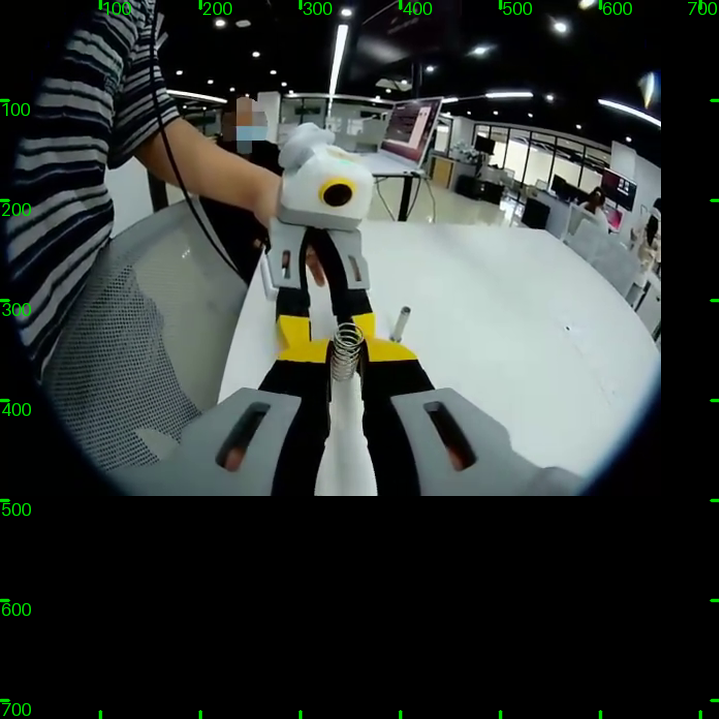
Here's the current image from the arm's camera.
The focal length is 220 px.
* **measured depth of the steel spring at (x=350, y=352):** 109 millimeters
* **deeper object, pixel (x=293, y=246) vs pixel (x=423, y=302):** pixel (x=423, y=302)
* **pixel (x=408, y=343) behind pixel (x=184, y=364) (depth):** 84 millimeters
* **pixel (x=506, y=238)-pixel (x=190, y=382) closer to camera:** pixel (x=190, y=382)
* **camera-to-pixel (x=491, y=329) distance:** 268 millimeters
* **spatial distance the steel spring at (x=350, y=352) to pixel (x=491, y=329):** 295 millimeters
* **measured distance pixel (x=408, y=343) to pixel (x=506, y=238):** 622 millimeters
